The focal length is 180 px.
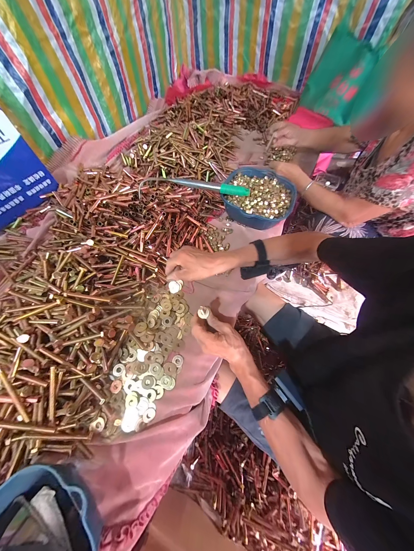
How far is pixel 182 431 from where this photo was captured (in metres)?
0.356

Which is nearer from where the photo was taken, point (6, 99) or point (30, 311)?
point (30, 311)

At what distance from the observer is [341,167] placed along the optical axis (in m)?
1.255

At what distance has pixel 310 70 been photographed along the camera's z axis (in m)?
0.970

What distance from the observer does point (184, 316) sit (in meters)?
0.460

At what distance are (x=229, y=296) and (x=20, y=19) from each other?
1025mm

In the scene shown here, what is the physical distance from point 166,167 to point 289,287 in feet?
2.709

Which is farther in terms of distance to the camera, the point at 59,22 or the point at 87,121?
the point at 87,121

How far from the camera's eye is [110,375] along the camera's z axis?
1.316 feet

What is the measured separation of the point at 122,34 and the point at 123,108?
236mm

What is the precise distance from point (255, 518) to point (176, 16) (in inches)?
80.68

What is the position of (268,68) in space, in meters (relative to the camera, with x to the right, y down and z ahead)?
(0.343, -1.155, 1.009)

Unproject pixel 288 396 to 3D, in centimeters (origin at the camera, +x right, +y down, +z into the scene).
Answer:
(15.6, 23.2, 34.7)

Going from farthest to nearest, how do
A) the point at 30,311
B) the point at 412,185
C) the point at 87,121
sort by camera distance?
the point at 87,121, the point at 412,185, the point at 30,311

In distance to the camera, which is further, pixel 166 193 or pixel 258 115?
pixel 258 115

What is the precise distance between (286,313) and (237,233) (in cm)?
30.1

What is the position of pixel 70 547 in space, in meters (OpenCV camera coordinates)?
(-0.196, 0.390, 0.260)

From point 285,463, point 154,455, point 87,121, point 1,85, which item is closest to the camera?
point 285,463

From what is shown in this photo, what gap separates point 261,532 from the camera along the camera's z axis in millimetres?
484

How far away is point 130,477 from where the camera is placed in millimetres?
320

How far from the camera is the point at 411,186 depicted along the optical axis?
471 millimetres

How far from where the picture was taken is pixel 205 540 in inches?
19.95

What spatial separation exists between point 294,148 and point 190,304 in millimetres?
835
